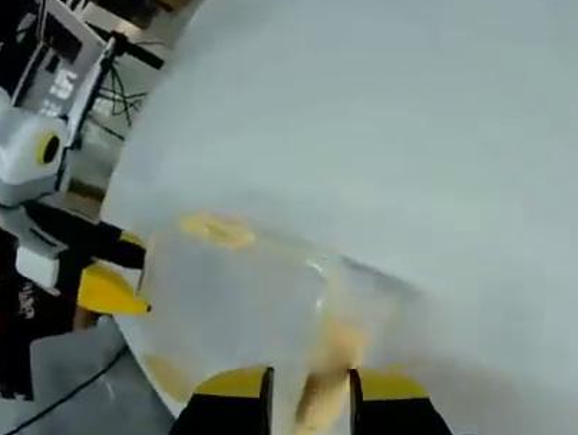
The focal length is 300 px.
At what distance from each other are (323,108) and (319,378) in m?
0.208

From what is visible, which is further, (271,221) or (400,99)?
(271,221)

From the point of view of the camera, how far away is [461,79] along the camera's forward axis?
0.568 ft

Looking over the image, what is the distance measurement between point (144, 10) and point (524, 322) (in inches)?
206.26

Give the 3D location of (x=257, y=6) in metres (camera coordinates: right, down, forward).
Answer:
(-0.055, -0.343, 0.404)

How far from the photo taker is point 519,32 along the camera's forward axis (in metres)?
0.146

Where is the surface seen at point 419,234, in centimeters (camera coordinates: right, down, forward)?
(7.8, 1.0, 17.0)

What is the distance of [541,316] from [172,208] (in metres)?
0.383

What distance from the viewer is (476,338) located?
132mm

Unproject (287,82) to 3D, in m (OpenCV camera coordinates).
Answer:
(-0.003, -0.138, 0.288)

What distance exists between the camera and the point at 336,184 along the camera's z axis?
0.217 metres

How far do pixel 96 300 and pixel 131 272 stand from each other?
28.1 centimetres

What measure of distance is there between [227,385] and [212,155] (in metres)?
0.285

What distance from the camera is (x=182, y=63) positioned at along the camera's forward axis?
52.3 cm

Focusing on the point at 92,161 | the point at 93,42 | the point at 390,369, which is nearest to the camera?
the point at 390,369

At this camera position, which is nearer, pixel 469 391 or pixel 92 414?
pixel 469 391

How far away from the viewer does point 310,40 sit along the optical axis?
0.940ft

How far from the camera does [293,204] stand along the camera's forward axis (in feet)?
0.782

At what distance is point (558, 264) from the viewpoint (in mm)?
112

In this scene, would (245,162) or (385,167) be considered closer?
(385,167)

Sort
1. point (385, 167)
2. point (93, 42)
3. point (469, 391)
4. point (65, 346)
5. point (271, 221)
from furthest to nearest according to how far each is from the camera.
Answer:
1. point (93, 42)
2. point (65, 346)
3. point (271, 221)
4. point (385, 167)
5. point (469, 391)

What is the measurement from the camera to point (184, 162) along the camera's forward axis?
0.378 m

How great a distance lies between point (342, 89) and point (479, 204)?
0.149m
